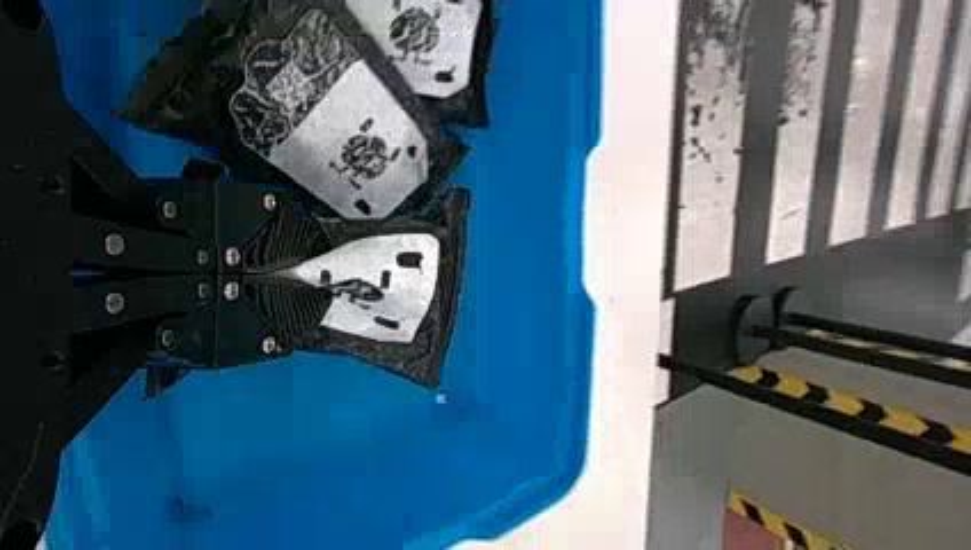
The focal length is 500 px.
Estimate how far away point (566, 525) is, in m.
0.42
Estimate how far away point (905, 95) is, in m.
2.99
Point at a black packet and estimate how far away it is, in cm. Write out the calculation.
Pixel: (273, 85)
Opposite edges: (181, 35), (451, 170)
Apparent size = sqrt((451 - 181)^2 + (170 - 35)^2) = 302 px
True size ≈ 12.1 cm
Distance = focal length * true size / apparent size = 500 * 12.1 / 302 = 20.0 cm
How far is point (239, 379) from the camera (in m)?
0.24
